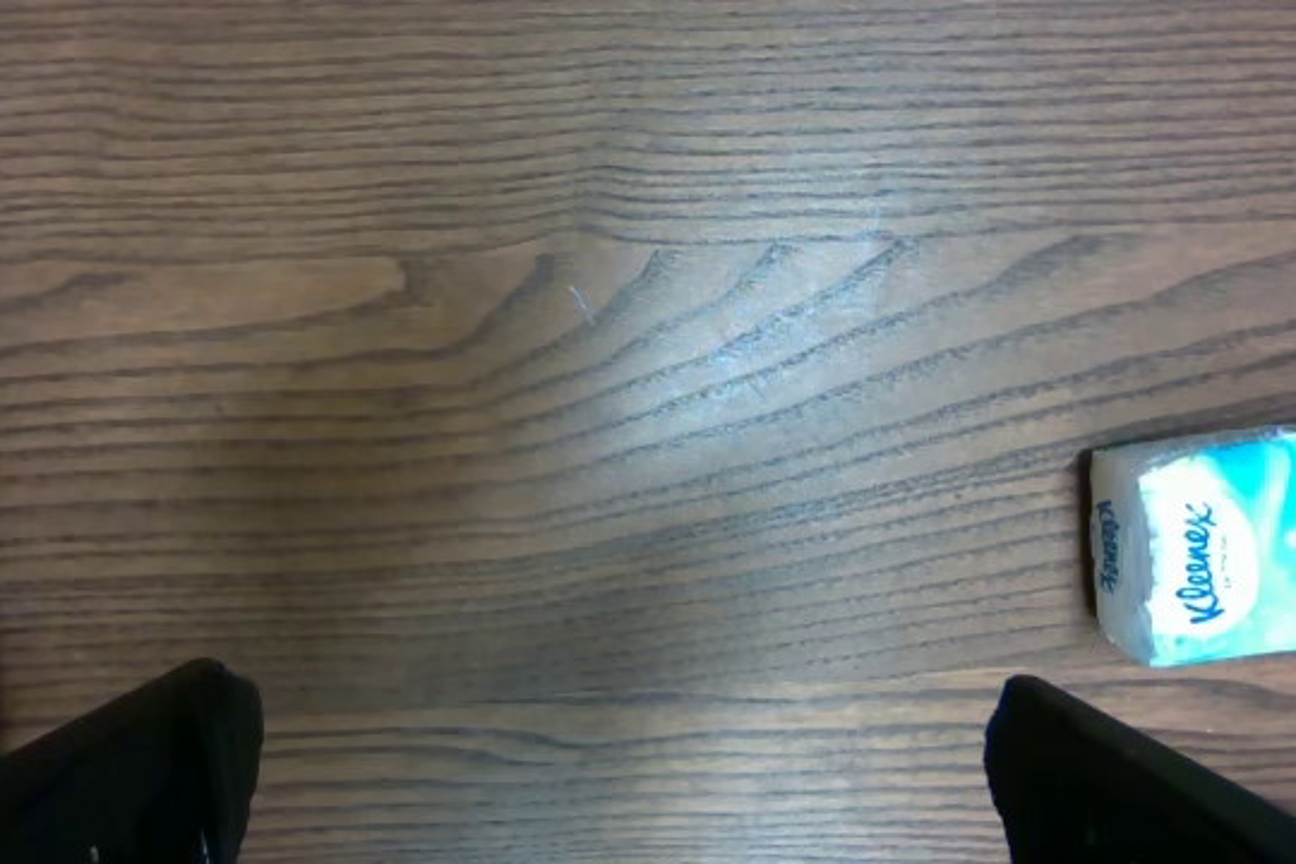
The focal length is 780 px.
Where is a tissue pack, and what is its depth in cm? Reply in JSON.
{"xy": [1239, 512], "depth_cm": 18.5}
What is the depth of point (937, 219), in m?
0.206
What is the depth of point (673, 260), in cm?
20.6
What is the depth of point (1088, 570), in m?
0.214
